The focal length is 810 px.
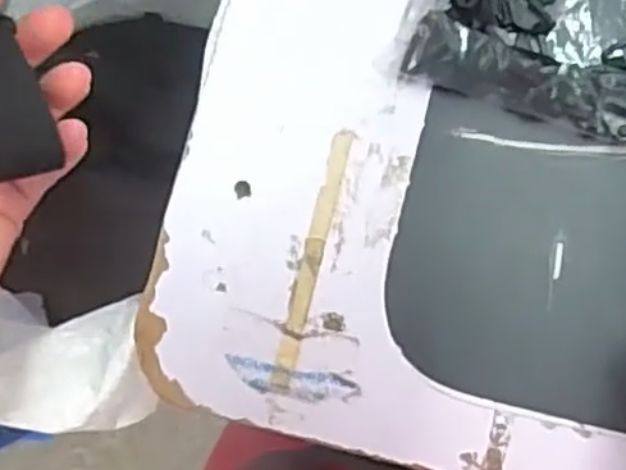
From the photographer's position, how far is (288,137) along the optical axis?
1.355ft

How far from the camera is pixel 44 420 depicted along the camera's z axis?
50.2 cm

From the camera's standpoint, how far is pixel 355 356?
400 millimetres

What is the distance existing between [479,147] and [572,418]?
14.3 centimetres

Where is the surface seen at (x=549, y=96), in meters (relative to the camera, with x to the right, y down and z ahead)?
(0.118, -0.069, 0.391)

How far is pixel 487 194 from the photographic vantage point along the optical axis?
39.8cm

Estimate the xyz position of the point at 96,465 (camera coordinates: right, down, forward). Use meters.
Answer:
(-0.289, 0.316, 1.158)

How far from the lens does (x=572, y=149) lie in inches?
15.40

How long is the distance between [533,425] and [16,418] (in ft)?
0.99

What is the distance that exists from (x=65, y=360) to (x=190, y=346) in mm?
143

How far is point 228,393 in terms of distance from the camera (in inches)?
16.03

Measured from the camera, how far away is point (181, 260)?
1.363ft

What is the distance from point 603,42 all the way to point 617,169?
6.5 centimetres

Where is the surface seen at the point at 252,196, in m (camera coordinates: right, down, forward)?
(-0.028, -0.019, 0.414)

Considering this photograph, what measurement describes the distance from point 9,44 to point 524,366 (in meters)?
0.27

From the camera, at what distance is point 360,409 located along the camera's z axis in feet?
1.31

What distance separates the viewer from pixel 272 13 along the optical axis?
1.378ft
